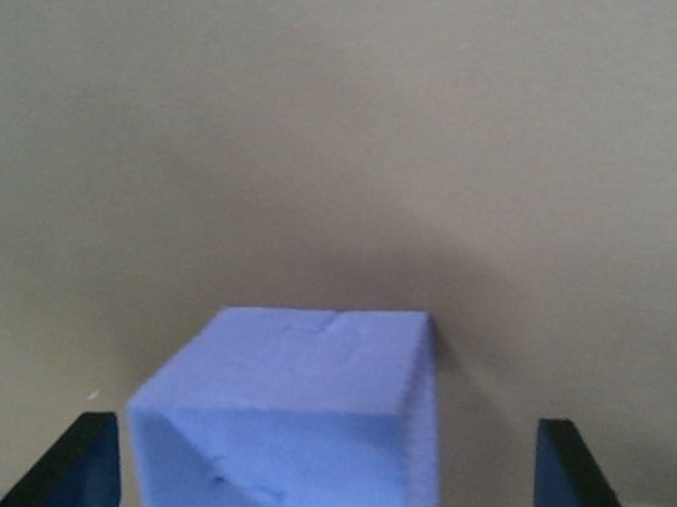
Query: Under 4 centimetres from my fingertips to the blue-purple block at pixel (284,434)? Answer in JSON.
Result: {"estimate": true}
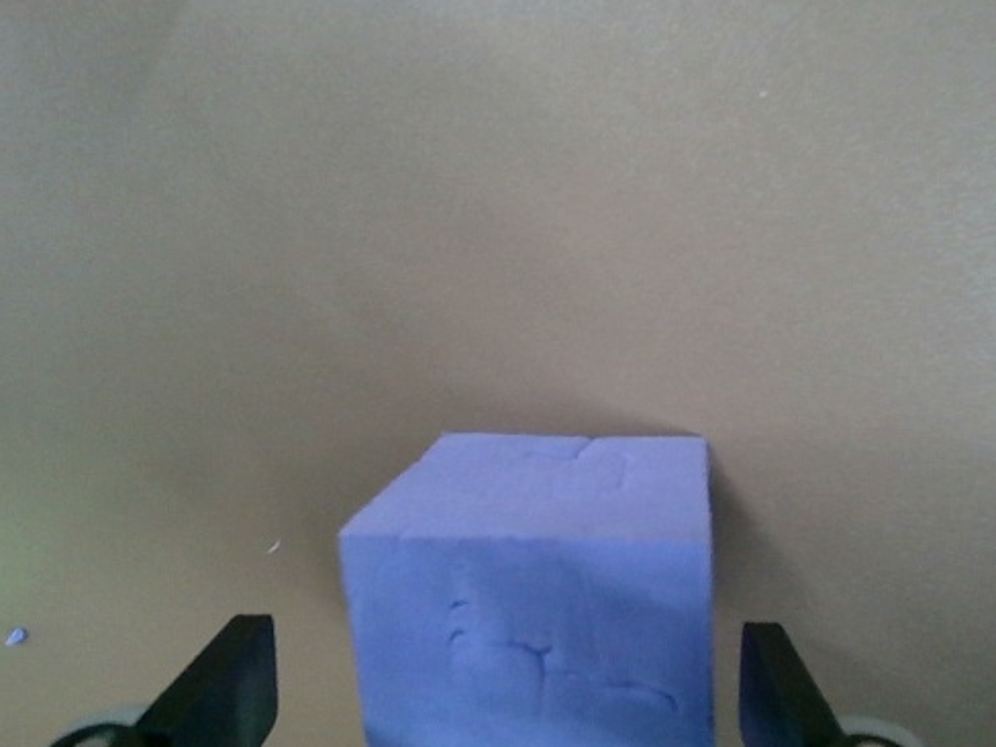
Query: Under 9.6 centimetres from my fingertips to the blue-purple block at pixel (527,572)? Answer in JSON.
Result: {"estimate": true}
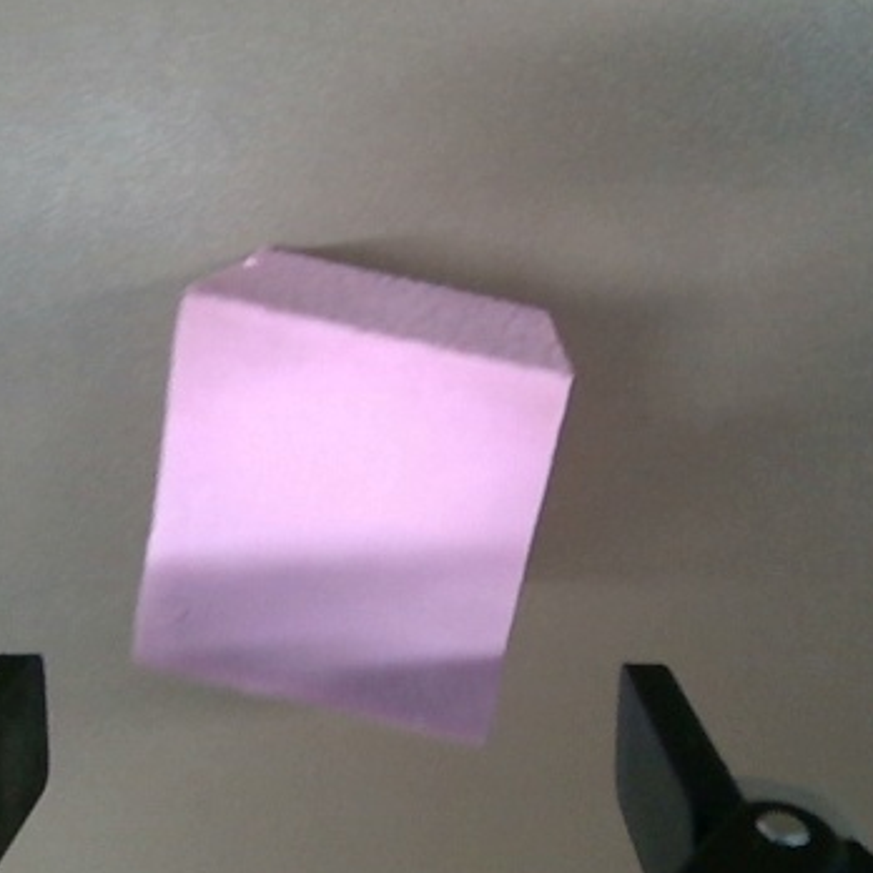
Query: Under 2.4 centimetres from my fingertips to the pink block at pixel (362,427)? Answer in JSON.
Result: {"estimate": false}
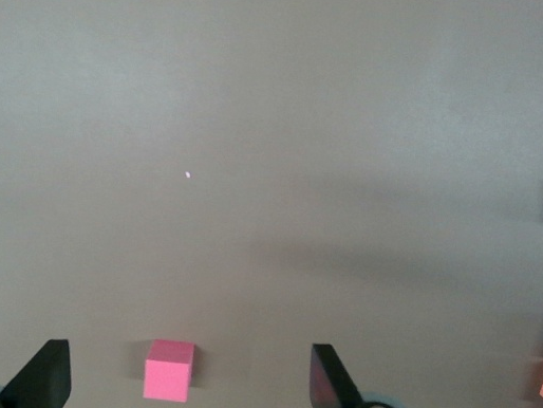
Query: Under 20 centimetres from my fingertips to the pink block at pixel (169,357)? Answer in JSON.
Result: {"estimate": false}
